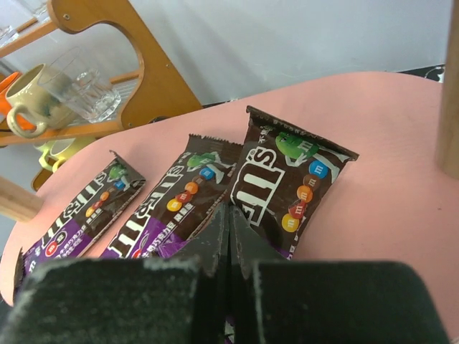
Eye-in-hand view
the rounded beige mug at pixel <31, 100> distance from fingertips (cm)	44.4
